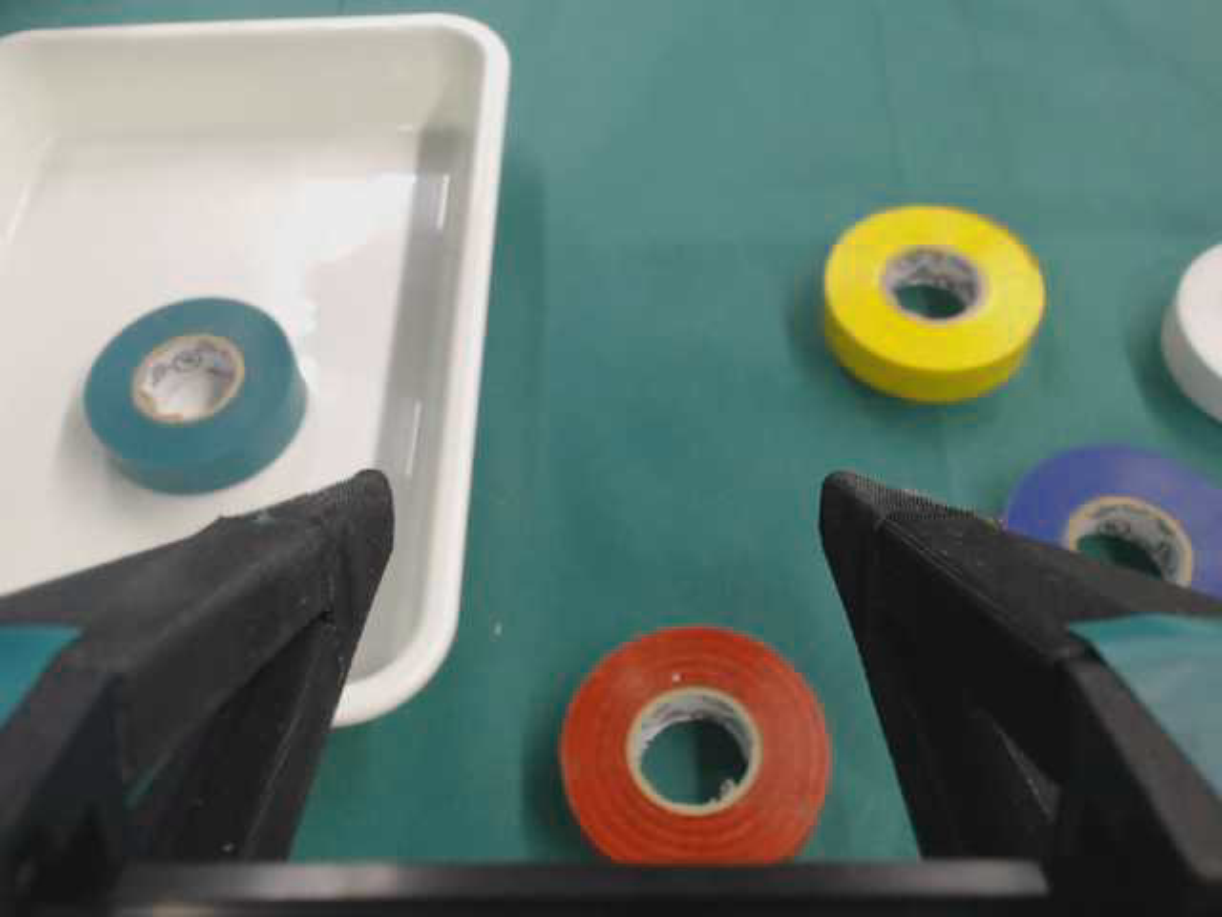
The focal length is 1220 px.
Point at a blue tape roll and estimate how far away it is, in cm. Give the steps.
Location: (197, 390)
Opposite edges: (103, 442), (291, 348)
Size in pixels = sqrt((291 - 103)**2 + (442 - 348)**2) = 210 px
Actual size ~ 6.8 cm
Distance from the camera = focal length * actual size / size in pixels = 1220 * 6.8 / 210 = 39.5 cm
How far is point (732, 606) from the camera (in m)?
0.379
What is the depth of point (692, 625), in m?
0.376
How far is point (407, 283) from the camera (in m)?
0.459
